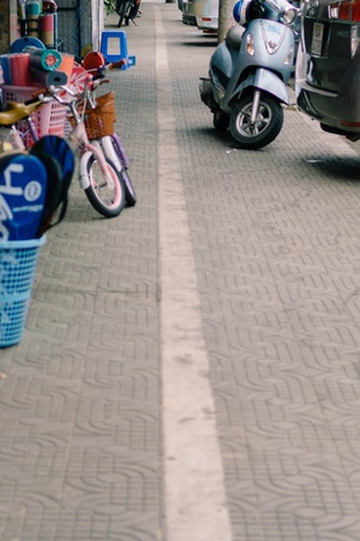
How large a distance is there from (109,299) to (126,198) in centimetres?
226

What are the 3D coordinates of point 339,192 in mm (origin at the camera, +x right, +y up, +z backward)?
(1235, 607, -9557)

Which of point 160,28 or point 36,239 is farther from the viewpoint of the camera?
point 160,28

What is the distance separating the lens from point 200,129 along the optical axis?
41.3 feet

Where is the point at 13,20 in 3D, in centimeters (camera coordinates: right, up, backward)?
(-163, 244, -1183)

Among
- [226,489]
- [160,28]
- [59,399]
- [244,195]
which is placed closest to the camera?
[226,489]

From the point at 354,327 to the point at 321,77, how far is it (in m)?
4.15

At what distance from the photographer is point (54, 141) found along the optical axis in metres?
5.91

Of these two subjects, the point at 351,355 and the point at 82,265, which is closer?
the point at 351,355

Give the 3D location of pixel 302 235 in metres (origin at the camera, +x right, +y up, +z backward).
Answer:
(0.80, 0.23, -8.07)

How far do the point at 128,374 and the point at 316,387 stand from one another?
0.80 m

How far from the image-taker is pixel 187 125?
12.9m

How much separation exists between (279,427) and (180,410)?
410 millimetres

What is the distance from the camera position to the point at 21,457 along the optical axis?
451cm

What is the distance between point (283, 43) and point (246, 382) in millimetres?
6646

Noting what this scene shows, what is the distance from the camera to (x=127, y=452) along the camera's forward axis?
4.56 m

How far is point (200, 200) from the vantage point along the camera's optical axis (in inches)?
358

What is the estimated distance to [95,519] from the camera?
13.2 feet

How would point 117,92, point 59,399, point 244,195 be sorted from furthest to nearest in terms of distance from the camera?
point 117,92 > point 244,195 > point 59,399

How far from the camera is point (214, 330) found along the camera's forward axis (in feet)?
19.8

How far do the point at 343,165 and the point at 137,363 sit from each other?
18.5 ft

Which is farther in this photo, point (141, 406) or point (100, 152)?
point (100, 152)

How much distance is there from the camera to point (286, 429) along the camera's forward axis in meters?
4.84
